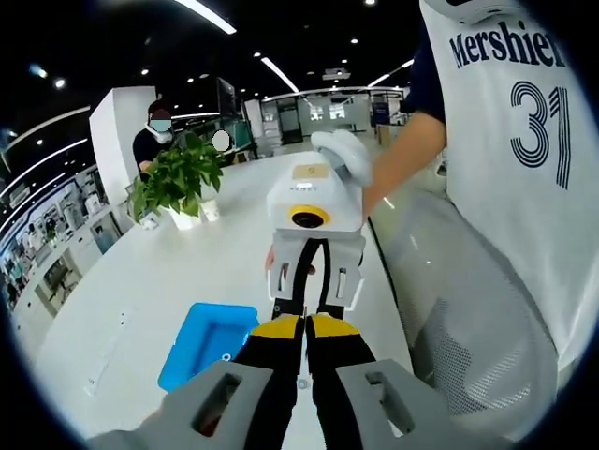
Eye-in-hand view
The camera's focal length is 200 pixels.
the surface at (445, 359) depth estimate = 166 millimetres
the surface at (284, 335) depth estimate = 86 millimetres
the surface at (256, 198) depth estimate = 810 millimetres
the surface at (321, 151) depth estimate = 148 millimetres
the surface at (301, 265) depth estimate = 177 millimetres
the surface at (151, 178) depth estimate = 499 millimetres
